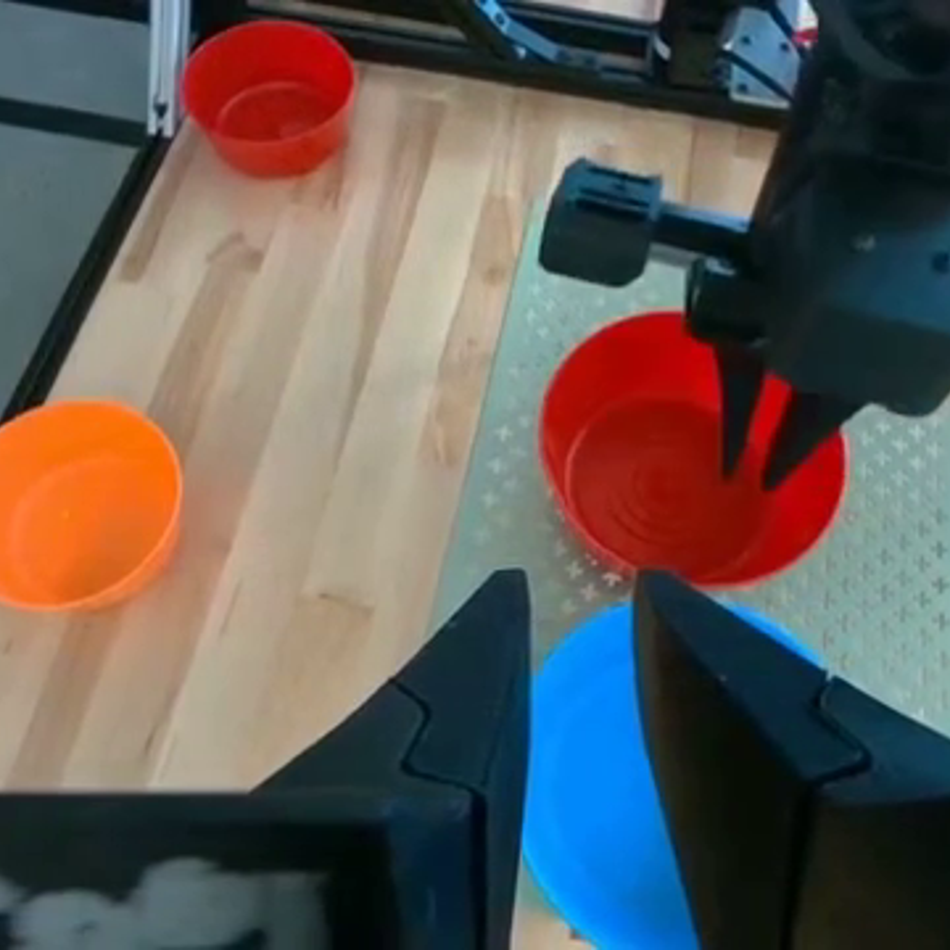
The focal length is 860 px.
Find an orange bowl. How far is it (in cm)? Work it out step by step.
Pixel: (67, 486)
Edges: (63, 402), (63, 608)
Size in pixels = 608 - 402 = 206 px
Physical size ≈ 11.3 cm
Depth = focal length × physical size / size in pixels = 860 × 11.3 / 206 = 47.2 cm
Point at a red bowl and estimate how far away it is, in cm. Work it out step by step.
Pixel: (267, 77)
Edges: (183, 98), (352, 98)
Size in pixels = 352 - 183 = 169 px
Physical size ≈ 11.6 cm
Depth = focal length × physical size / size in pixels = 860 × 11.6 / 169 = 59.0 cm
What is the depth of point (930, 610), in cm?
49.6
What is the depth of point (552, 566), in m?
0.493
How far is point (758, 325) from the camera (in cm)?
27.1
